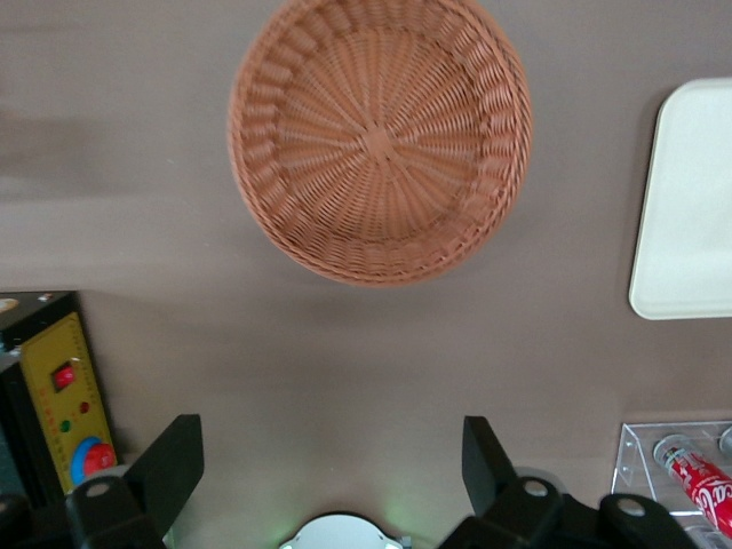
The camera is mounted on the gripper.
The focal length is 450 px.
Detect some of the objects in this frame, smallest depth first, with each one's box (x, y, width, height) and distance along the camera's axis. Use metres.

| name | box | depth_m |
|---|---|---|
| round wicker basket | [229, 0, 303, 286] | 0.471 |
| black and yellow box | [0, 292, 117, 215] | 0.490 |
| white plastic tray | [629, 79, 103, 240] | 0.523 |
| red soda can | [654, 435, 78, 103] | 0.526 |
| clear plastic container | [611, 421, 121, 103] | 0.627 |

